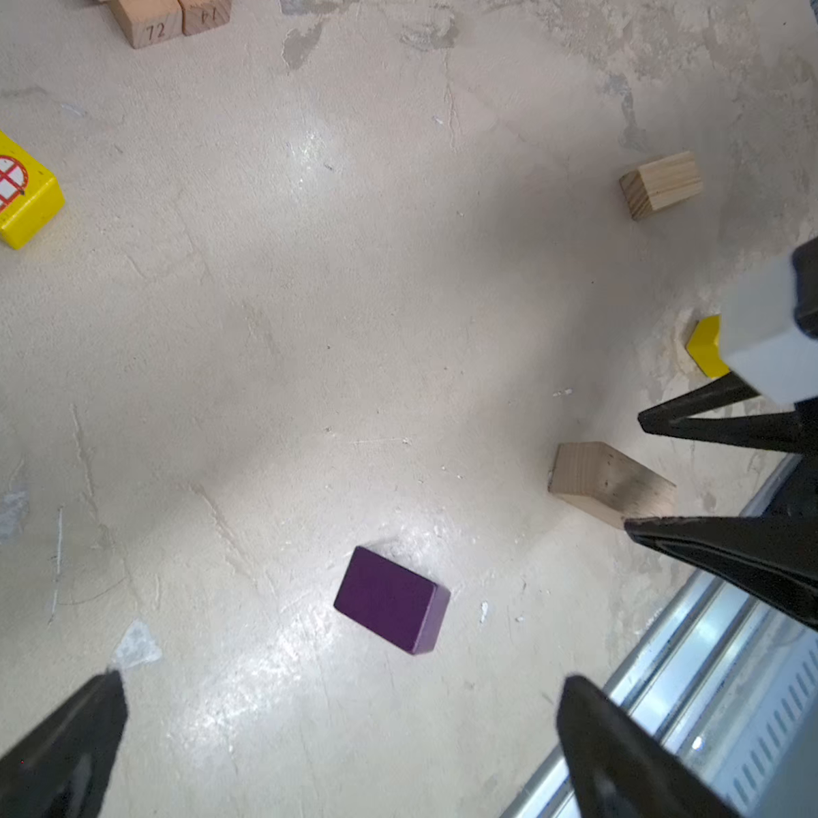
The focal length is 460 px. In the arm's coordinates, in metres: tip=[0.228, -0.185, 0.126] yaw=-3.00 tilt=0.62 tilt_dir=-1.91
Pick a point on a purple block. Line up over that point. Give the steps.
Purple block: pixel (392, 598)
Where the gripper would land: (253, 536)
Offset right in the image ≈ 0.060 m
Offset up in the image ≈ -0.026 m
Image right, in the arm's axes = (cos(yaw), sin(yaw)) = (cos(-3.00), sin(-3.00)) = (-0.990, -0.141)
Image up, in the arm's axes = (-sin(yaw), cos(yaw)) = (0.141, -0.990)
Move = offset right * image right + offset up * image up = 0.060 * (-0.990, -0.141) + (-0.026) * (0.141, -0.990) = (-0.063, 0.017) m
Goal = tip + move = (0.228, -0.185) + (-0.063, 0.017) = (0.165, -0.168) m
Length of the move = sqrt((-0.063)^2 + 0.017^2) = 0.065 m
Lined up to begin with (within 0.02 m)? 0.065 >= 0.02, so no
